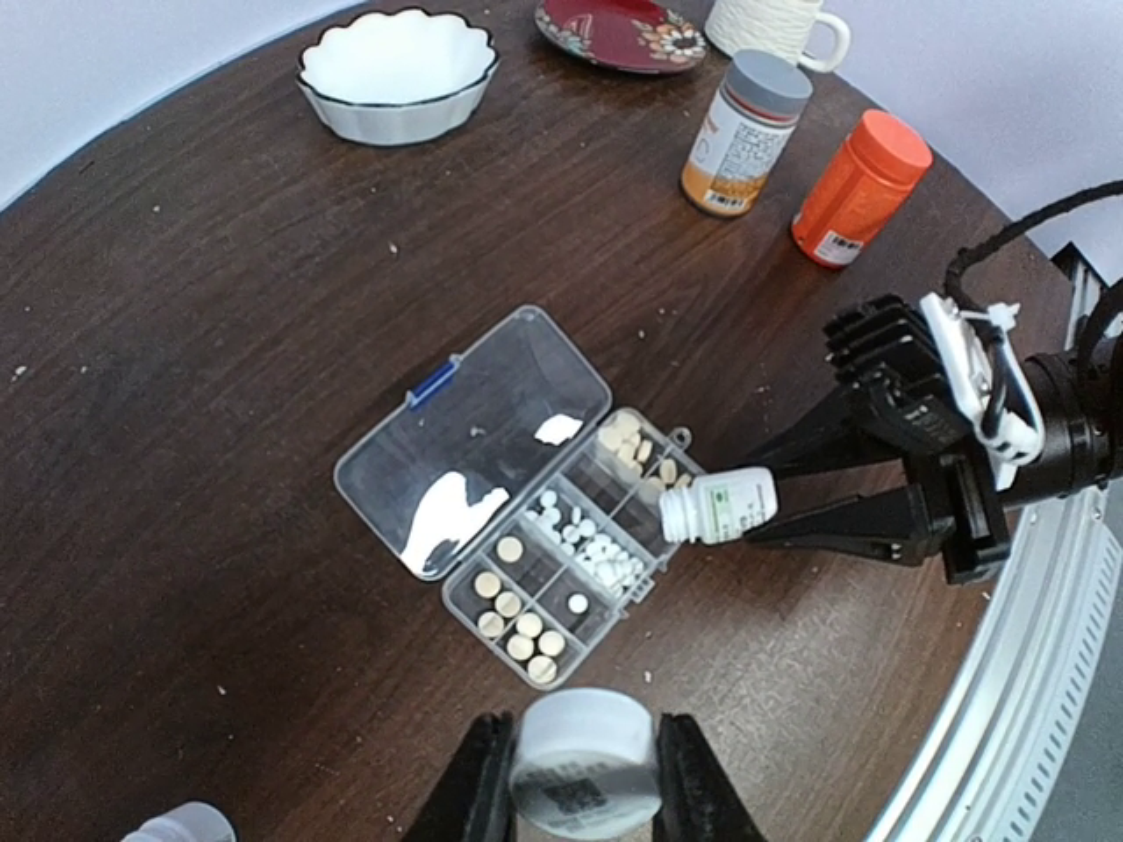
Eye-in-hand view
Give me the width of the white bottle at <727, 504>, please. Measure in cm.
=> about 2.8 centimetres
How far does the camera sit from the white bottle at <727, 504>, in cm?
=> about 23.4 centimetres
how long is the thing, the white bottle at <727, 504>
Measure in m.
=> about 0.048 metres
